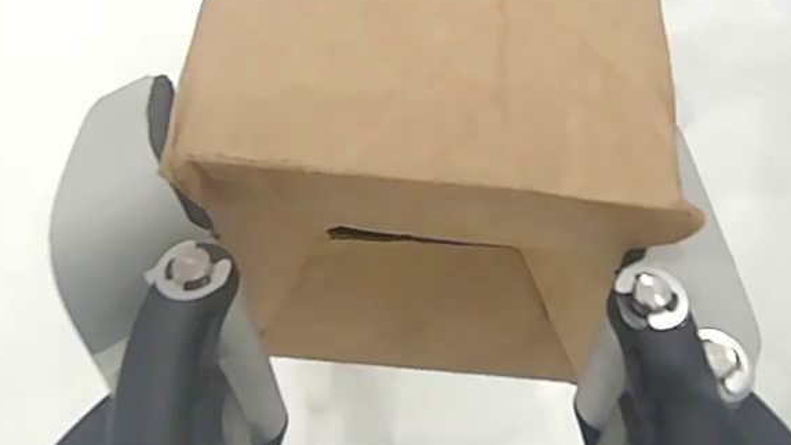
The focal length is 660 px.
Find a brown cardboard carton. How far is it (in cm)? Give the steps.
Position in the image: (427, 94)
Edge pixels: (184, 69), (674, 125)
Size in pixels = sqrt((674 - 184)**2 + (125 - 69)**2) = 493 px
True size ~ 7.9 cm
Distance = focal length * true size / size in pixels = 660 * 7.9 / 493 = 10.6 cm
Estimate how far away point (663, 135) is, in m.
0.104
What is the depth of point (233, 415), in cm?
9.0
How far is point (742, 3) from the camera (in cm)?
46.1
